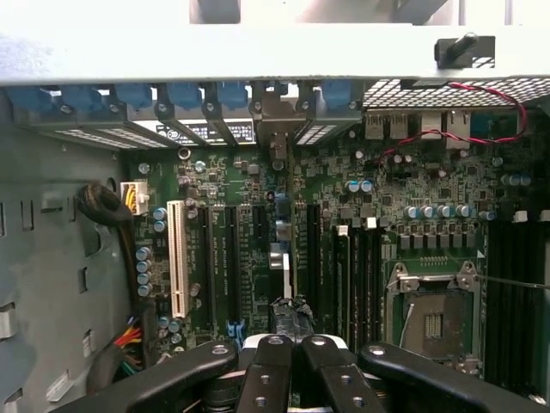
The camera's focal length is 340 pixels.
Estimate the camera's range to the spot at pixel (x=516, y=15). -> Around 0.272 m.
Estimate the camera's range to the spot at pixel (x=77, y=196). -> Around 0.193 m.
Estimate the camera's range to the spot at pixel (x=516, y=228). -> Around 0.261 m.
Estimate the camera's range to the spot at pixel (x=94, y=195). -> Around 0.193 m.
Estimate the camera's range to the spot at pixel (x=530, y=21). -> Around 0.273 m.
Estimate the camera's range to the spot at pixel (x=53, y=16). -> Around 0.255 m.
